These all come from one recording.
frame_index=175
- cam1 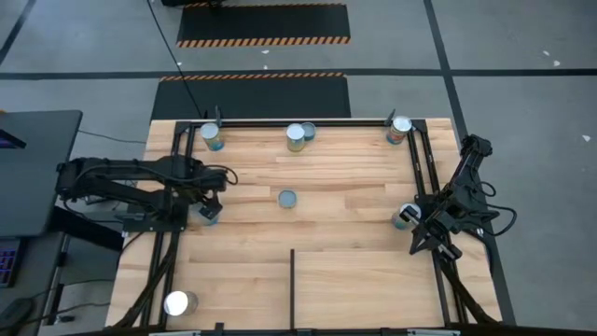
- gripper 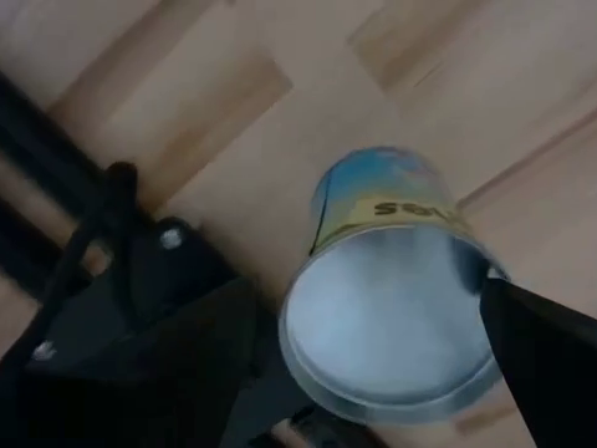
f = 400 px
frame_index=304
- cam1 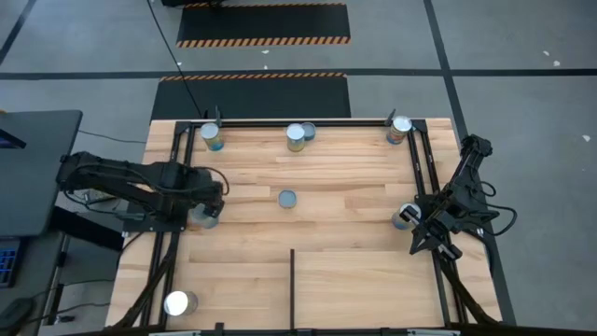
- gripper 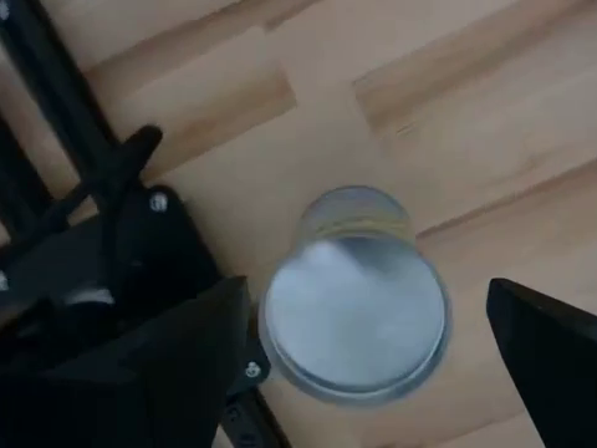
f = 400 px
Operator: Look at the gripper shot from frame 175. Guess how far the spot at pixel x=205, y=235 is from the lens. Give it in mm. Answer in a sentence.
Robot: The camera is 220 mm from the spot at pixel x=205, y=235.
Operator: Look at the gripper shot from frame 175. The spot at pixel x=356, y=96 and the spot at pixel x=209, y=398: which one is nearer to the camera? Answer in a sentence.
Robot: The spot at pixel x=209, y=398 is in front.
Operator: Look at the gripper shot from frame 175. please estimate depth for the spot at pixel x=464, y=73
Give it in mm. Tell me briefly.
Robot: Roughly 171 mm.
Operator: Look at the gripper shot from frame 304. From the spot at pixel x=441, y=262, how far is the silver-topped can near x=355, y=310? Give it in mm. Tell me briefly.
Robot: Around 114 mm.
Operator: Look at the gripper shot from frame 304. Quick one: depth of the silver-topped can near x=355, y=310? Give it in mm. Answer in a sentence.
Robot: The depth is 137 mm.
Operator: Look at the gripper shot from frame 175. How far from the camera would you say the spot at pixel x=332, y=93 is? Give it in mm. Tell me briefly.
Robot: 183 mm, roughly.
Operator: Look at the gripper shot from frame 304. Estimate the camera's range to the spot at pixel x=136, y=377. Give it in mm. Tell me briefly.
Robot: Roughly 59 mm from the viewpoint.
